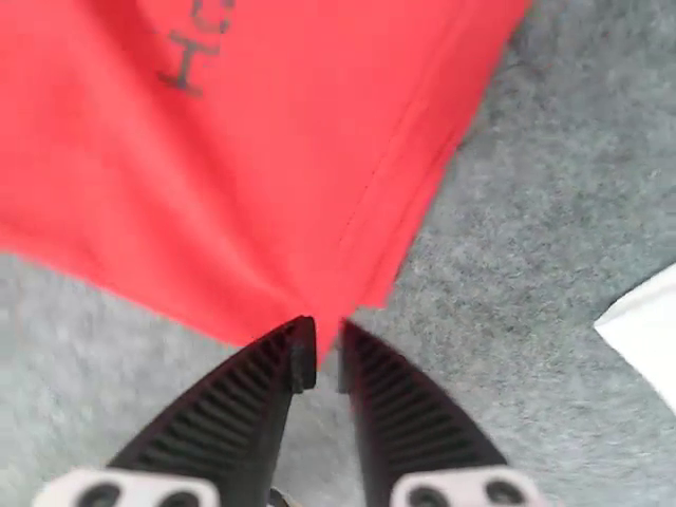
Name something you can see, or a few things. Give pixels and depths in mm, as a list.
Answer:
- red shirt (212, 158): 175 mm

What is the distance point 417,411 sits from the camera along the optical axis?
3.78 inches

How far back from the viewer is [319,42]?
0.156m

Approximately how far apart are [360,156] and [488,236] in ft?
0.195

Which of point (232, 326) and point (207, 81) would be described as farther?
point (232, 326)

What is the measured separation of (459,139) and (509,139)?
17 mm

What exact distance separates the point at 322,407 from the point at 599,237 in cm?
14.4

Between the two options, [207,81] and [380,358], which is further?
[207,81]

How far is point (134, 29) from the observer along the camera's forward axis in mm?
155

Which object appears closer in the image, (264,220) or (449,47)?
(449,47)

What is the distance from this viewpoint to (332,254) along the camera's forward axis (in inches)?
7.51

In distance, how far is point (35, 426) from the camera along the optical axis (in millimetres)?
246

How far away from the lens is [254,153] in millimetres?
174

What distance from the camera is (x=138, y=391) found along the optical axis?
23.2 cm

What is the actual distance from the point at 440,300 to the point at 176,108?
0.414ft

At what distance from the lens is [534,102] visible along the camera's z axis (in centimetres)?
16.3

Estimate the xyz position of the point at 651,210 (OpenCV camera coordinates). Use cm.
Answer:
(11.4, -1.6, 17.9)

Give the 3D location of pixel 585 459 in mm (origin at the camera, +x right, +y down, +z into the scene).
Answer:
(120, 104, 242)
